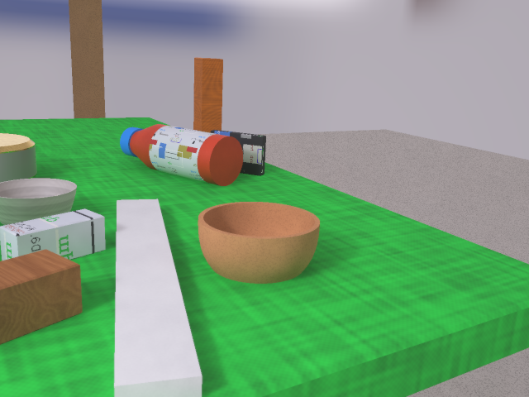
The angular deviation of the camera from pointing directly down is 75°.
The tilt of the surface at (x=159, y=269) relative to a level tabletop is 0°.
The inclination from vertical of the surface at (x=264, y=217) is 5°.
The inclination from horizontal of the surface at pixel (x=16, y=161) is 90°.
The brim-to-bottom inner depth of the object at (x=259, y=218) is 25 millimeters.
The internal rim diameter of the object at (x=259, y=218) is 64 millimeters.
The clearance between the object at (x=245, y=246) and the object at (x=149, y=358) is 17 millimeters.
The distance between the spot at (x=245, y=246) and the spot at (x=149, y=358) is 91 millimeters.
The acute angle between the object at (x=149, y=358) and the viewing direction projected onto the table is 15°.
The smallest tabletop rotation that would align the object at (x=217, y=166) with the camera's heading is 53°.
